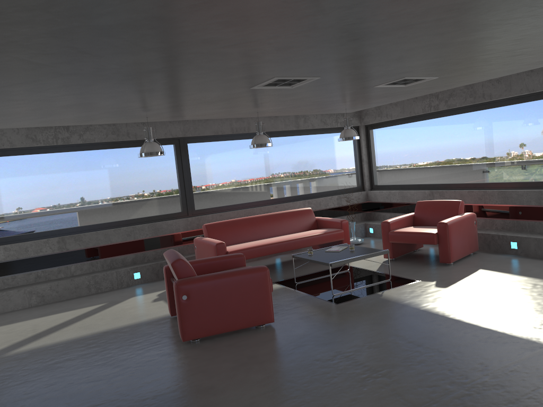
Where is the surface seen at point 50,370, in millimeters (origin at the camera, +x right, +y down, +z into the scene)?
(-2167, 1633, 4604)

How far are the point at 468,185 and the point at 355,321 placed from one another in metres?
4.61

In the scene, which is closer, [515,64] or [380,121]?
[515,64]

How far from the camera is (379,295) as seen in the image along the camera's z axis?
593 cm

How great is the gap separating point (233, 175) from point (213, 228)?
1.56m

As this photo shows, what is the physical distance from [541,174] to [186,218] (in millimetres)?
6015

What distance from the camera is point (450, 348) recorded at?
415 cm

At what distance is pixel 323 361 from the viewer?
13.6ft

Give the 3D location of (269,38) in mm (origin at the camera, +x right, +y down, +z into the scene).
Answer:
(-17, -1148, 3267)

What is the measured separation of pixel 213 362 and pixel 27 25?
316cm

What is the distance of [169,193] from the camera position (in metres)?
8.69

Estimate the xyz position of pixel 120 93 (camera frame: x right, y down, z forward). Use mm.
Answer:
(-1524, -1107, 4733)

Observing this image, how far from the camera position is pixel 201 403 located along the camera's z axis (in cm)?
362

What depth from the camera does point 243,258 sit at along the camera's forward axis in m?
6.08

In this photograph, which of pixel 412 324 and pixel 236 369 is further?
pixel 412 324

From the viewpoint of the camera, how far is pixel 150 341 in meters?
5.13

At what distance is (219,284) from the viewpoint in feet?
16.3

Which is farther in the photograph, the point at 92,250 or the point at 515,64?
the point at 92,250

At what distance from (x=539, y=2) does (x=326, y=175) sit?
7362 mm

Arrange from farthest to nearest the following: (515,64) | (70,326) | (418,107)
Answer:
(418,107), (70,326), (515,64)

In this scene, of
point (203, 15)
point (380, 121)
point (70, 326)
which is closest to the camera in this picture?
point (203, 15)

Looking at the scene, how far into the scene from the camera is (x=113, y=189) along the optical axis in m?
8.20

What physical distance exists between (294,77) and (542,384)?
135 inches
